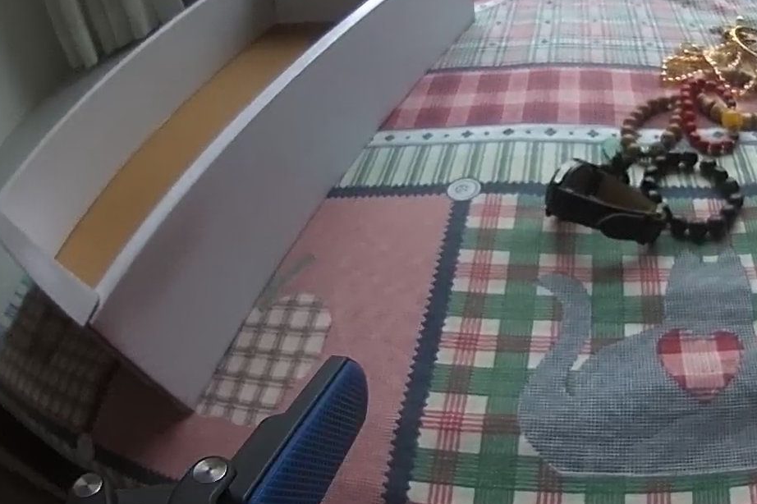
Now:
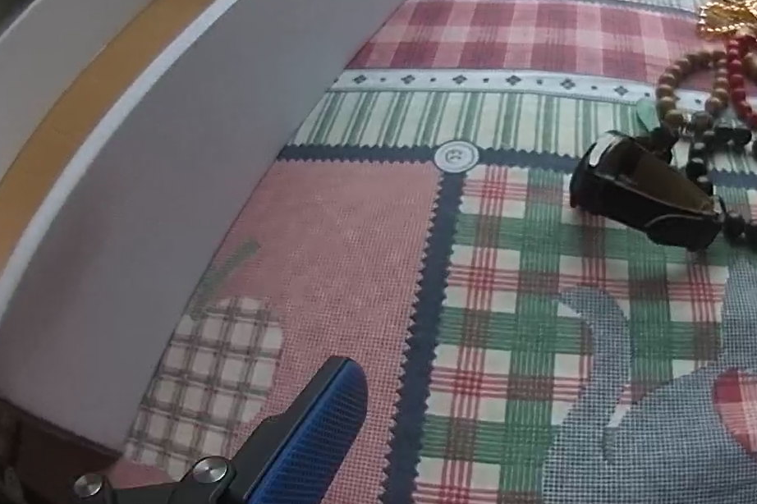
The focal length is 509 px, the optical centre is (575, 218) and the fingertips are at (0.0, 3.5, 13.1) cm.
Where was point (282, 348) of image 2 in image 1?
[330, 325]
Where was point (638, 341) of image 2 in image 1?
[597, 310]
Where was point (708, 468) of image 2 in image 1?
[651, 400]
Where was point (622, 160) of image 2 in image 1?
[588, 183]
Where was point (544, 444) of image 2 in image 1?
[521, 382]
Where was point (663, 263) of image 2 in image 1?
[620, 256]
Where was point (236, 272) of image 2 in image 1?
[296, 277]
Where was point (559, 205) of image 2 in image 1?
[541, 219]
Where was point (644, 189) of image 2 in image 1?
[600, 198]
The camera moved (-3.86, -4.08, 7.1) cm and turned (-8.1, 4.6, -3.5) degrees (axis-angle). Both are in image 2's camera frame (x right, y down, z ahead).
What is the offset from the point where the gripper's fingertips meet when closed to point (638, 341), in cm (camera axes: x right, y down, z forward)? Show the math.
In image 1: (597, 310)
Lens distortion: small
With the camera's turn undone = (597, 310) rotated by (8.1, -4.6, 3.5) degrees = (553, 237)
Disparity in y = 237 − 341 = -104 px
Pixels from centre = 237 − 218 = 19 px
Depth = (focal length × move down − pixels from centre × move ahead) / disparity = (509 × (-4.08) − 19 × 7.1) / (-104) = (-2076.72 − 134.9) / (-104) = -2211.62 / (-104) = 21.3 cm
Right of the camera ≈ 2.7 cm
Down from the camera ≈ 5.3 cm
From the fingertips = (right, down, depth) − fingertips = (2.7, 5.3, 21.3) − (0.0, 3.5, 13.1) = (2.7, 1.8, 8.2) cm
Between the fingers? no
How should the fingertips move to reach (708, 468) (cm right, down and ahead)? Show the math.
In image 1: (651, 400)
Lens distortion: too large to triangulate
Depth ≈ 17.4 cm
Right of the camera ≈ 5.1 cm
Down from the camera ≈ 9.6 cm
From the fingertips = (right, down, depth) − fingertips = (5.1, 9.6, 17.4) − (0.0, 3.5, 13.1) = (5.1, 6.1, 4.3) cm
Between the fingers? no
